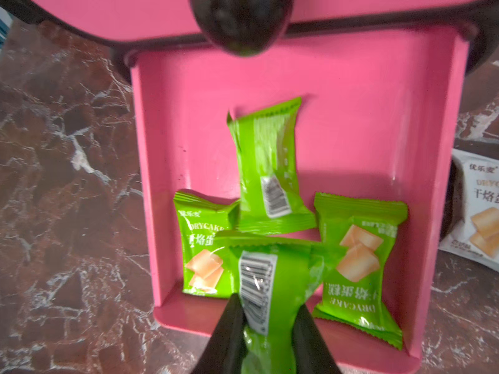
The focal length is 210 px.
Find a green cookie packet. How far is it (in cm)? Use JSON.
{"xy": [360, 223], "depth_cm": 12.8}
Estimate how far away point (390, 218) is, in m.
0.12
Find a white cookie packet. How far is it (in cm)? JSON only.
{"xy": [492, 183], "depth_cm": 15.4}
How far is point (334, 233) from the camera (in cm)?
13.3
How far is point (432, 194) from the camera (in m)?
0.10
